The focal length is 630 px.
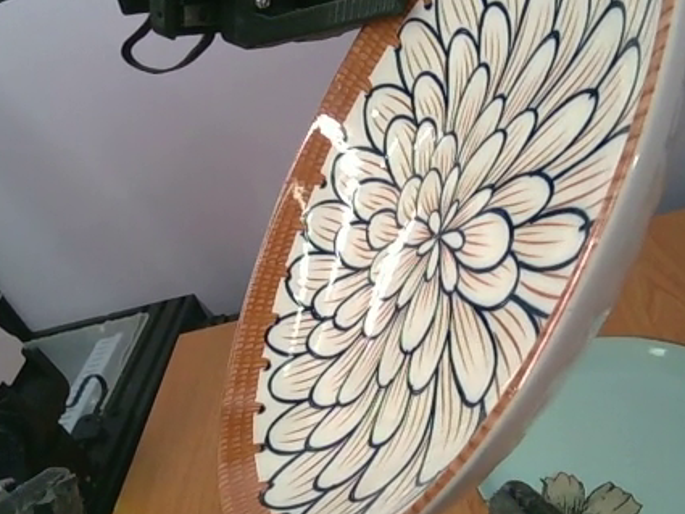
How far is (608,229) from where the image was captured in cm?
8.6

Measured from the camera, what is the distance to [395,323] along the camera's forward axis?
0.197 meters

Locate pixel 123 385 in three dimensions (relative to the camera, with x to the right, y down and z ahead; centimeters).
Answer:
(-25.2, 14.8, 70.1)

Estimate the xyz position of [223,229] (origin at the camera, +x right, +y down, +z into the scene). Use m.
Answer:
(-0.148, -0.034, 0.774)

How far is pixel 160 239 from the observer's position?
0.789 meters

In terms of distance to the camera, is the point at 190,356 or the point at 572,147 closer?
the point at 572,147

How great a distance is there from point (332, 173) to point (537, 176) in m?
0.113

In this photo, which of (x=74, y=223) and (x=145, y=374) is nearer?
(x=145, y=374)

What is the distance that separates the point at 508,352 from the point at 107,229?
2.408 ft

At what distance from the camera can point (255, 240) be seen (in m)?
0.778

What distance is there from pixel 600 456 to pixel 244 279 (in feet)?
1.615

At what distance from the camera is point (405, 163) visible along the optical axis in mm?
228

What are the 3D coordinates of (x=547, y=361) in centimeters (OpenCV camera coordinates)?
(2.8, 1.5, 9.0)

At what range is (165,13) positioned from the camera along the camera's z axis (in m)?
0.255

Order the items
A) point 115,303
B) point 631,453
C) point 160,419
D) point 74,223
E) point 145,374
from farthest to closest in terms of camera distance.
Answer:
point 115,303
point 74,223
point 145,374
point 160,419
point 631,453

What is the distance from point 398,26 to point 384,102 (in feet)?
0.088

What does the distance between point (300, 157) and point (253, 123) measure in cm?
45.0

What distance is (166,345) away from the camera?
74.2 centimetres

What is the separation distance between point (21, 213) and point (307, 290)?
0.673 metres

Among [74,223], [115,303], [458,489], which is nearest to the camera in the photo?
[458,489]

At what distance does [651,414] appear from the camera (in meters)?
0.451

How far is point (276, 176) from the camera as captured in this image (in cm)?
72.9

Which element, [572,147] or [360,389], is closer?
[572,147]
